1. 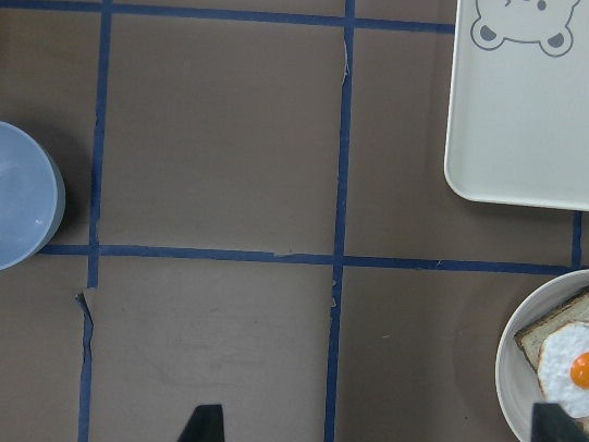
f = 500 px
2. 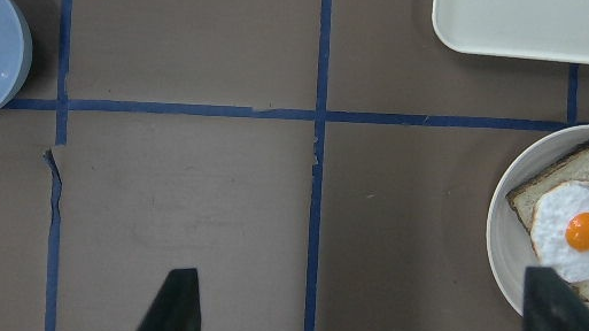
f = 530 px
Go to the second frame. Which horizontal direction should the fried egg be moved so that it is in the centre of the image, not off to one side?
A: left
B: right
A
